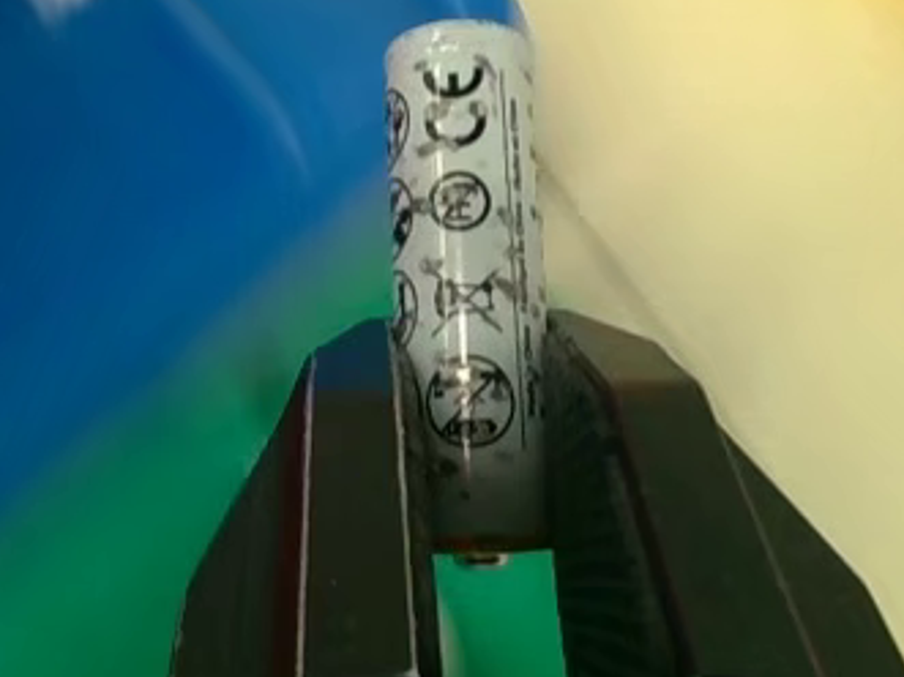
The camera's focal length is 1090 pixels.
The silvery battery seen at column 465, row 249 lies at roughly 9.3 centimetres from the camera.
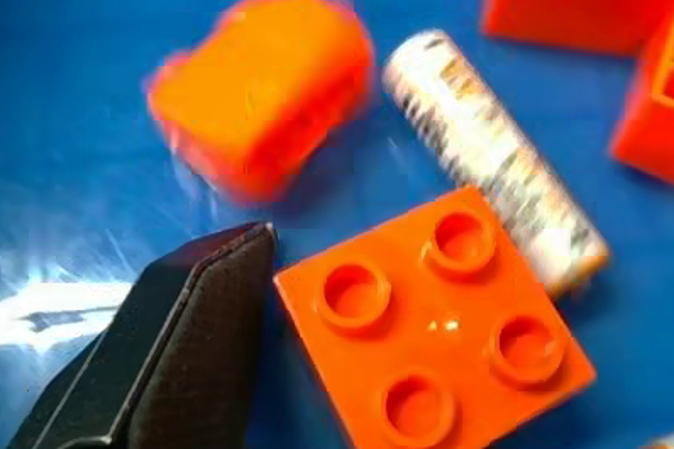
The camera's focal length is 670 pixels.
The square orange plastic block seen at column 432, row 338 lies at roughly 8.7 centimetres from the camera.
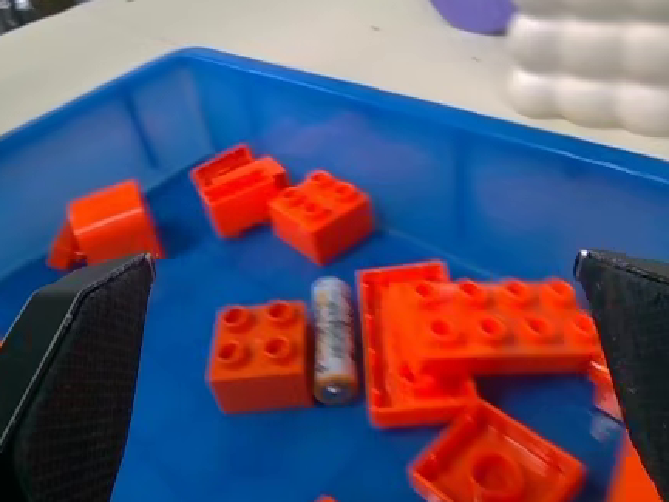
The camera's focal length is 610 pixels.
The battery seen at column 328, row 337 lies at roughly 20.2 centimetres from the camera.
